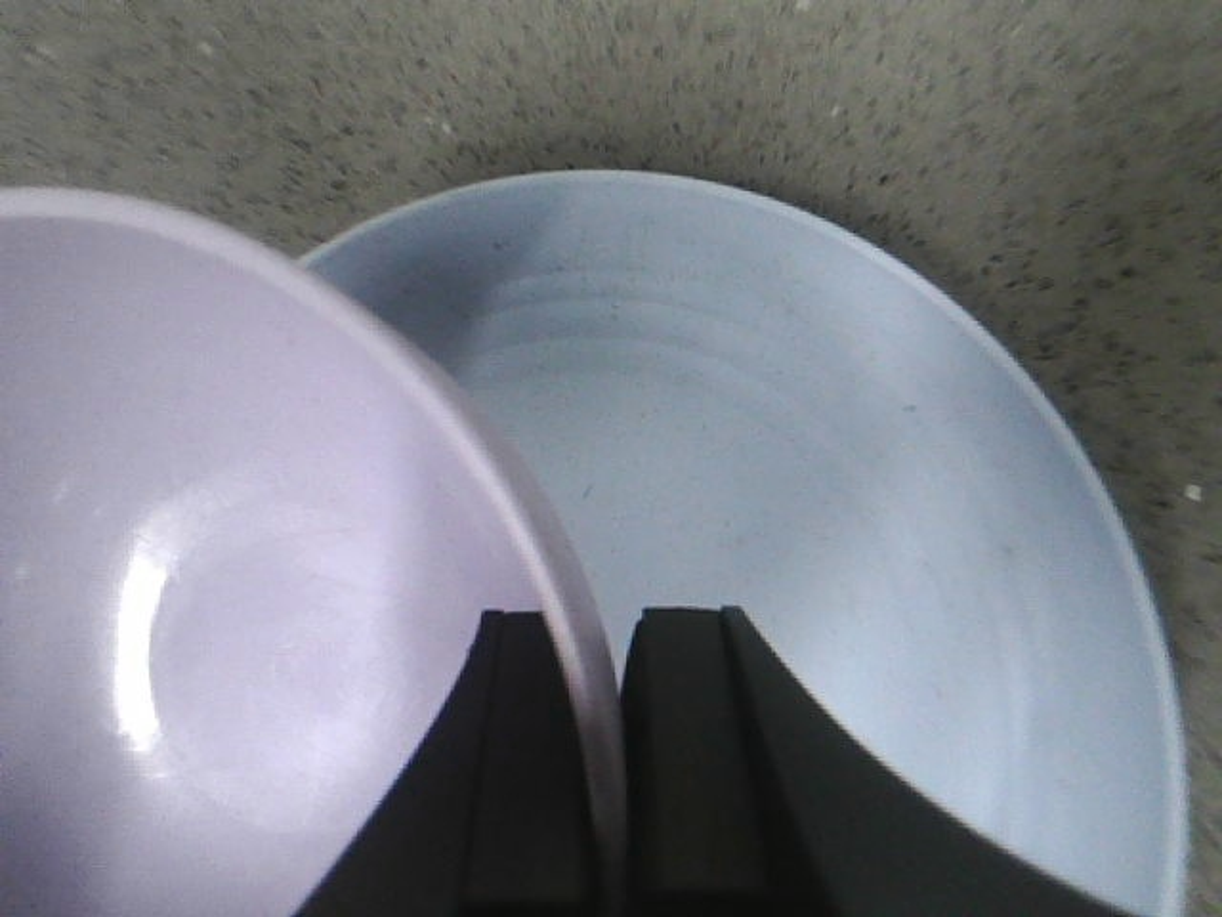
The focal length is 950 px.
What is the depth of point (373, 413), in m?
0.133
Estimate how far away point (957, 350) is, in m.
0.184
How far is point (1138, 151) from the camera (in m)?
0.213
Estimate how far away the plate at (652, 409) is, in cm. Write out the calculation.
Physical size ≈ 18.3 cm
Edge pixels: (321, 249), (1167, 658)
Size in pixels = √((1167 - 321)² + (658 - 249)²) = 940 px
Depth = focal length · physical size / size in pixels = 950 · 18.3 / 940 = 18.5 cm
